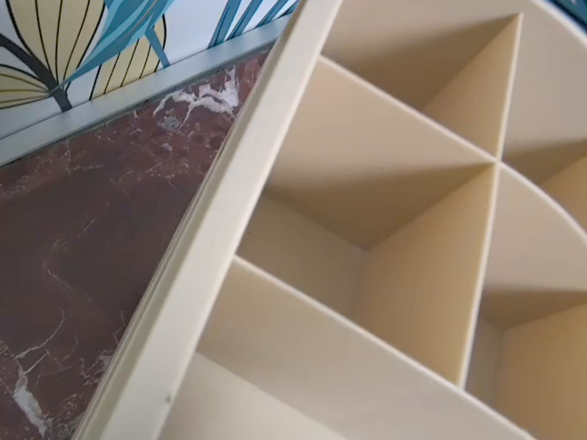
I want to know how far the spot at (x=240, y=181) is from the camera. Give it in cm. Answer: 10.1 cm
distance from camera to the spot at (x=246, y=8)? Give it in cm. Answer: 51.5 cm
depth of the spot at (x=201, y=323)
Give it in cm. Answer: 8.6 cm
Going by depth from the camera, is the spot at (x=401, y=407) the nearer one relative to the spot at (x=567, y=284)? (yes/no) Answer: yes
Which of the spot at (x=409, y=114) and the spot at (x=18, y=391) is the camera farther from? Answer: the spot at (x=18, y=391)
